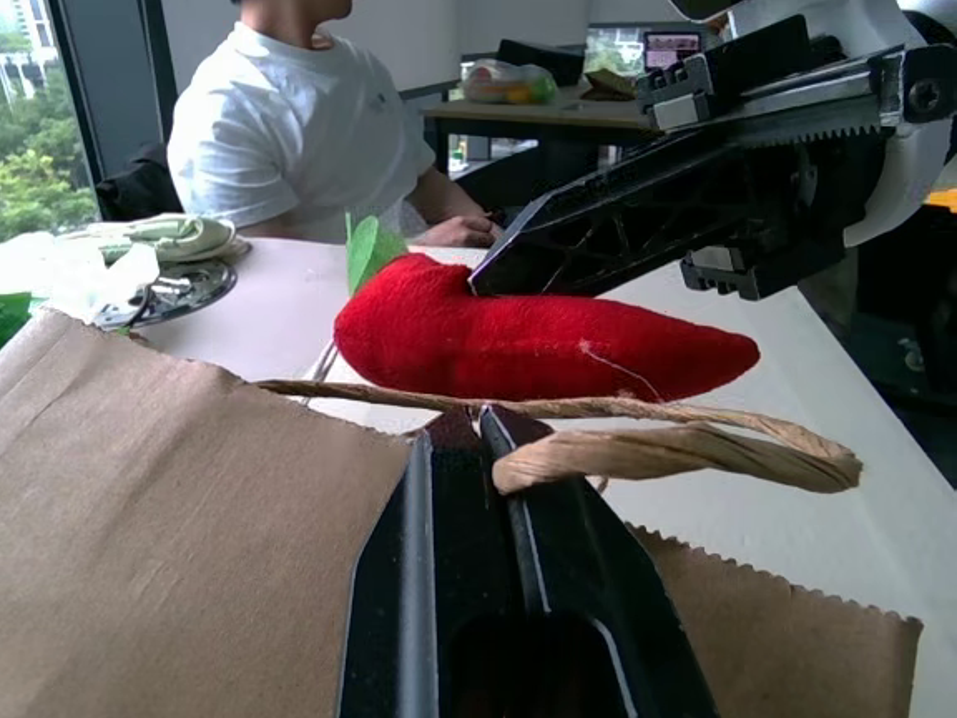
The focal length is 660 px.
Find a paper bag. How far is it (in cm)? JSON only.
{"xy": [132, 529], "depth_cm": 10.5}
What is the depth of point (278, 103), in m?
0.913
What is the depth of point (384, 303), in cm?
15.0
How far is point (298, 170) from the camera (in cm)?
92.0
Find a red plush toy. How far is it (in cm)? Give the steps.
Pixel: (416, 333)
Opposite edges: (346, 307), (703, 393)
Size in the image = √((703 − 346)² + (393 − 307)²) = 367 px
Physical size ≈ 8.1 cm
Distance = focal length × physical size ÷ size in the image = 660 × 8.1 ÷ 367 = 14.6 cm
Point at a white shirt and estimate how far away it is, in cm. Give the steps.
Pixel: (304, 135)
Opposite edges: (176, 112), (432, 157)
Size in the image = √((432 − 176)² + (157 − 112)²) = 260 px
Physical size ≈ 36.5 cm
Distance = focal length × physical size ÷ size in the image = 660 × 36.5 ÷ 260 = 92.7 cm
